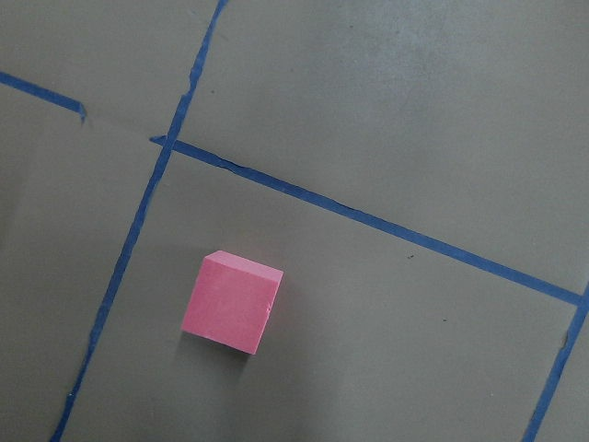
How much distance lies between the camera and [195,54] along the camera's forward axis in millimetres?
387

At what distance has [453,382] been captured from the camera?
0.382 metres

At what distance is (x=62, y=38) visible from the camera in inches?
15.41

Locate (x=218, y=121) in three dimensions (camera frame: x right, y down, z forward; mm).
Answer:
(-70, -90, 387)

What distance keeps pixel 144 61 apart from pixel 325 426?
372 millimetres

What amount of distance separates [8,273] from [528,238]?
1.562ft

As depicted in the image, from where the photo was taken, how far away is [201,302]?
0.328 metres

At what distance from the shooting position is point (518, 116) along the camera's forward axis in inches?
14.81

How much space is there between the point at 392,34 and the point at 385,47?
0.013 metres

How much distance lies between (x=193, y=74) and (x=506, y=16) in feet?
0.931

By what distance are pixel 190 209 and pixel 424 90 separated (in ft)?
0.774

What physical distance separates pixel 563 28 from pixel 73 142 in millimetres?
453

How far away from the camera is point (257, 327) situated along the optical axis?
32.7 cm

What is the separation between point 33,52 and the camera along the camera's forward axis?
0.393m

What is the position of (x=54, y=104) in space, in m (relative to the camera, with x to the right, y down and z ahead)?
(-0.223, -0.106, 0.393)

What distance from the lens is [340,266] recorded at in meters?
0.384

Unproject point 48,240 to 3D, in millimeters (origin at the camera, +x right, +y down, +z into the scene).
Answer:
(-229, 20, 394)

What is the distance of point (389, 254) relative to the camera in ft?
1.254
